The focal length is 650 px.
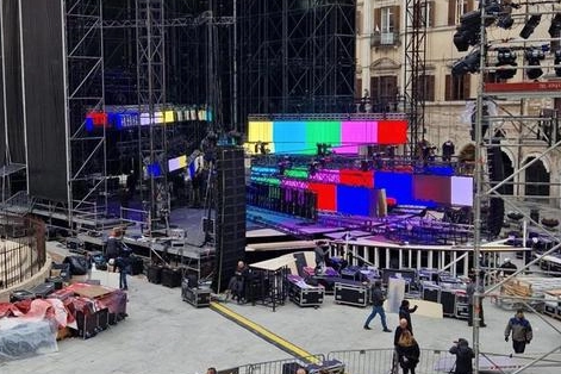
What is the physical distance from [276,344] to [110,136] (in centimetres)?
1727

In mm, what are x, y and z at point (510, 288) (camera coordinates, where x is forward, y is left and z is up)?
(18927, -6075, -2687)

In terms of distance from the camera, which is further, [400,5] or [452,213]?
[400,5]

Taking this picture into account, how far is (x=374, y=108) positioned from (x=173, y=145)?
13573mm

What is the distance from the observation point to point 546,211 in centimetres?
3188

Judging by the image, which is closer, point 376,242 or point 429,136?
point 376,242

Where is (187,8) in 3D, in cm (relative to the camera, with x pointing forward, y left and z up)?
(3613, 525, 1013)

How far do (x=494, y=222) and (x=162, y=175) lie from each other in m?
10.8

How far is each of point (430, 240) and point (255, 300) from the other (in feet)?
23.5

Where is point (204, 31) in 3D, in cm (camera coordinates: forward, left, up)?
(3517, 418, 856)

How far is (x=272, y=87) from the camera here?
36104 millimetres

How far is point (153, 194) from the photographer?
21.5 m

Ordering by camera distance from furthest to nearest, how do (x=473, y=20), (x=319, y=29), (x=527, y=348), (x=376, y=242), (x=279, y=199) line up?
(x=319, y=29) → (x=279, y=199) → (x=376, y=242) → (x=527, y=348) → (x=473, y=20)

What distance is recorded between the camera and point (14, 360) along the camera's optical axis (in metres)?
12.6

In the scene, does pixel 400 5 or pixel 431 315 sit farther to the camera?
pixel 400 5

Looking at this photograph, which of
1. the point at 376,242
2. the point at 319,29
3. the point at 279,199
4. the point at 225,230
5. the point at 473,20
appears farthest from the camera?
the point at 319,29

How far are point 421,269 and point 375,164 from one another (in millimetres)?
7350

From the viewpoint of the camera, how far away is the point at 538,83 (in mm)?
11148

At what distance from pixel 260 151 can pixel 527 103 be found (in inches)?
542

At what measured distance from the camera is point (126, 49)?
3110 cm

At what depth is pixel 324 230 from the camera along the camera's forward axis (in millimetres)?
23222

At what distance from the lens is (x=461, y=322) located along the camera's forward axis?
17044 millimetres

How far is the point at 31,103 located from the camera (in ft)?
83.8
